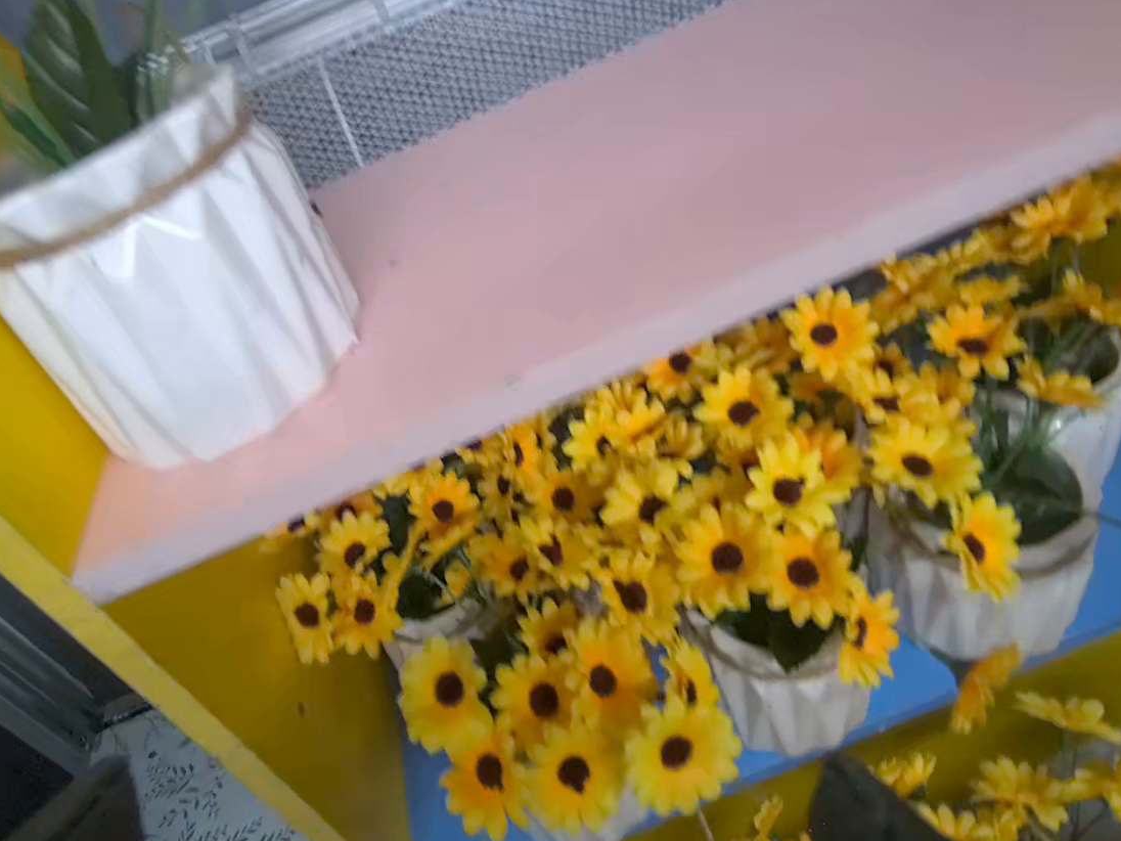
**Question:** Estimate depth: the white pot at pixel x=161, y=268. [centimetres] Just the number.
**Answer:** 17.0

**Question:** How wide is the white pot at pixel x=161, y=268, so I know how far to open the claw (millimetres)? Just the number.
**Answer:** 82

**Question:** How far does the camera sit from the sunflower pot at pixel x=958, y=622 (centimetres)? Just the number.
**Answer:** 32.2

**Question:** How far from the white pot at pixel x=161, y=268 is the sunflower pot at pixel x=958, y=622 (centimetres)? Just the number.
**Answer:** 36.4

